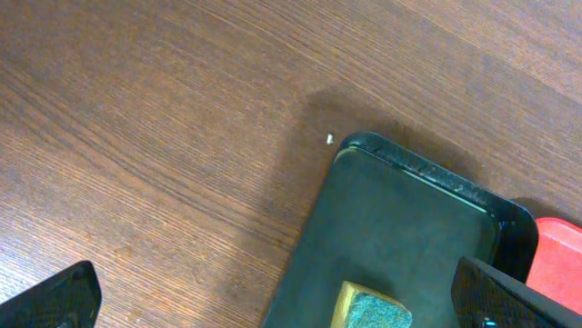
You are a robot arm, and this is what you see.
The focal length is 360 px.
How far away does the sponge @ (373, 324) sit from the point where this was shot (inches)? It's 11.4 in away.
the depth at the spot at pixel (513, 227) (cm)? Maybe 32.7 cm.
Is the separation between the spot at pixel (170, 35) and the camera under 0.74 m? yep
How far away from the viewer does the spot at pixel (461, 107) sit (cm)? 35.9 cm, roughly.
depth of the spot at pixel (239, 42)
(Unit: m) About 0.327 m from the camera.
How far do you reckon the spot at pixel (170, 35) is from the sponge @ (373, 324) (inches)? Roughly 11.8 in in a straight line.
